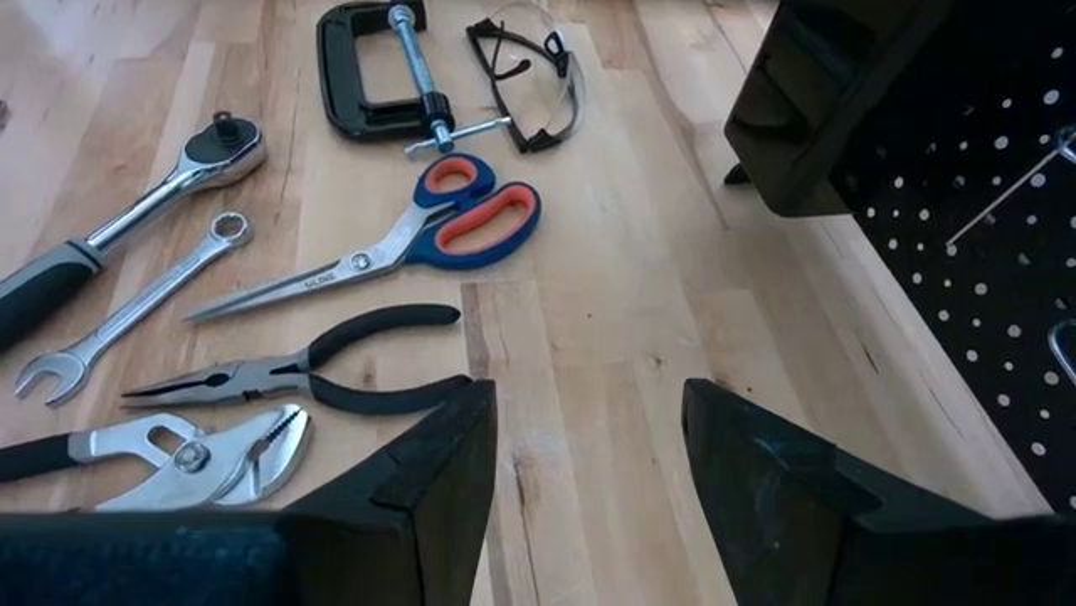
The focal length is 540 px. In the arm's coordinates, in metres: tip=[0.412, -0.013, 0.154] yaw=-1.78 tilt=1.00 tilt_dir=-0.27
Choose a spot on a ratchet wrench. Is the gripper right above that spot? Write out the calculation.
Ratchet wrench: at (222, 154)
Spot straight below the gripper: (531, 562)
Offset right in the picture ≈ -0.187 m
Offset up in the picture ≈ 0.207 m
Picture right, in the arm's axes = (cos(yaw), sin(yaw)) = (cos(-1.78), sin(-1.78)) = (-0.208, -0.978)
Picture up, in the arm's axes = (-sin(yaw), cos(yaw)) = (0.978, -0.208)
Move = offset right × picture right + offset up × picture up = -0.187 × (-0.208, -0.978) + 0.207 × (0.978, -0.208) = (0.241, 0.140) m
Target = tip + move = (0.412, -0.013) + (0.241, 0.140) = (0.653, 0.127) m
Distance to move = √(0.241² + 0.140²) = 0.279 m
Lined up (within 0.02 m)? 0.279 ≥ 0.02, so no
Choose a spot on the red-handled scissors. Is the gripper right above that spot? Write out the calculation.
Red-handled scissors: at (449, 211)
Spot straight below the gripper: (531, 562)
Offset right in the picture ≈ -0.053 m
Offset up in the picture ≈ 0.189 m
Picture right, in the arm's axes = (cos(yaw), sin(yaw)) = (cos(-1.78), sin(-1.78)) = (-0.208, -0.978)
Picture up, in the arm's axes = (-sin(yaw), cos(yaw)) = (0.978, -0.208)
Move = offset right × picture right + offset up × picture up = -0.053 × (-0.208, -0.978) + 0.189 × (0.978, -0.208) = (0.196, 0.013) m
Target = tip + move = (0.412, -0.013) + (0.196, 0.013) = (0.608, 0.000) m
Distance to move = √(0.196² + 0.013²) = 0.196 m
Lined up (within 0.02 m)? 0.196 ≥ 0.02, so no
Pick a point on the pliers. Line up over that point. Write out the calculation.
Pliers: at (237, 381)
Spot straight below the gripper: (531, 562)
Offset right in the picture ≈ -0.139 m
Offset up in the picture ≈ 0.070 m
Picture right, in the arm's axes = (cos(yaw), sin(yaw)) = (cos(-1.78), sin(-1.78)) = (-0.208, -0.978)
Picture up, in the arm's axes = (-sin(yaw), cos(yaw)) = (0.978, -0.208)
Move = offset right × picture right + offset up × picture up = -0.139 × (-0.208, -0.978) + 0.070 × (0.978, -0.208) = (0.097, 0.121) m
Target = tip + move = (0.412, -0.013) + (0.097, 0.121) = (0.509, 0.108) m
Distance to move = √(0.097² + 0.121²) = 0.155 m
Lined up before the move (within 0.02 m)? 0.155 ≥ 0.02, so no
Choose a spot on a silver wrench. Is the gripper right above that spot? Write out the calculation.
Silver wrench: at (69, 362)
Spot straight below the gripper: (531, 562)
Offset right in the picture ≈ -0.219 m
Offset up in the picture ≈ 0.076 m
Picture right, in the arm's axes = (cos(yaw), sin(yaw)) = (cos(-1.78), sin(-1.78)) = (-0.208, -0.978)
Picture up, in the arm's axes = (-sin(yaw), cos(yaw)) = (0.978, -0.208)
Move = offset right × picture right + offset up × picture up = -0.219 × (-0.208, -0.978) + 0.076 × (0.978, -0.208) = (0.120, 0.198) m
Target = tip + move = (0.412, -0.013) + (0.120, 0.198) = (0.532, 0.185) m
Distance to move = √(0.120² + 0.198²) = 0.232 m
Lined up (within 0.02 m)? 0.232 ≥ 0.02, so no
